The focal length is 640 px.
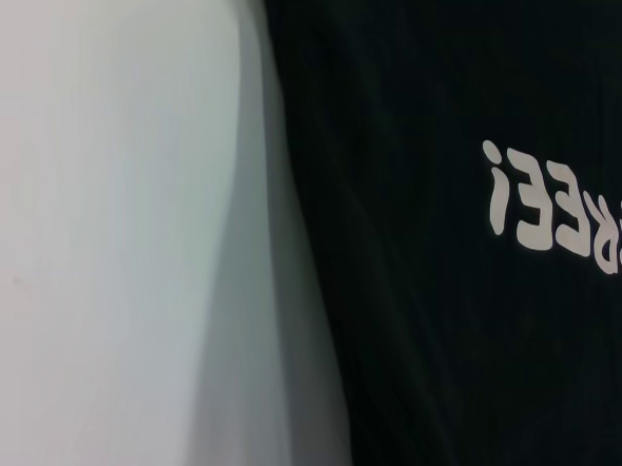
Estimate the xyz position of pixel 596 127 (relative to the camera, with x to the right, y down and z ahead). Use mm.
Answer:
(184, -69, 425)

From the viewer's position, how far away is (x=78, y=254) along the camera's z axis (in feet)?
0.55

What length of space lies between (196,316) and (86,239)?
0.04 metres

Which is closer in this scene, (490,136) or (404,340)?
(404,340)

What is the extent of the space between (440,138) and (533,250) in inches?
3.28

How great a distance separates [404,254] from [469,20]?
16.1cm

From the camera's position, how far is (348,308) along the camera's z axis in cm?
21.7

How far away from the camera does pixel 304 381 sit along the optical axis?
0.21m

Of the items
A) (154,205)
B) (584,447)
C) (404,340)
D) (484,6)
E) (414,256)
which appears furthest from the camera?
(484,6)

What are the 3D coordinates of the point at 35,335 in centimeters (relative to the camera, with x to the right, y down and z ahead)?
(-6.7, 2.5, 15.6)

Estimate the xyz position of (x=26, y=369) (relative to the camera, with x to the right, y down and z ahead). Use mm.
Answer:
(-68, 33, 153)

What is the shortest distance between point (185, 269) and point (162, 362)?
2.8cm

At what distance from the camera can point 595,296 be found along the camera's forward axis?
36.3cm

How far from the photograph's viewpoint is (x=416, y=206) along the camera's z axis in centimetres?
26.1

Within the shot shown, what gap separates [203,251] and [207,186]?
0.02 metres

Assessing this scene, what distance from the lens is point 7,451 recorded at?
5.73 inches

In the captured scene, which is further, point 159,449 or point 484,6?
point 484,6

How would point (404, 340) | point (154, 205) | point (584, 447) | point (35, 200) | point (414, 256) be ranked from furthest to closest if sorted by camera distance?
point (584, 447) > point (414, 256) > point (404, 340) > point (154, 205) > point (35, 200)

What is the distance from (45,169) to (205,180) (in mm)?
50

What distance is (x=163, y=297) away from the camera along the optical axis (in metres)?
0.18

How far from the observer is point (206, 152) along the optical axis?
206 mm

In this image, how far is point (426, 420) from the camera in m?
0.21

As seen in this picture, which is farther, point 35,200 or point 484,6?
point 484,6
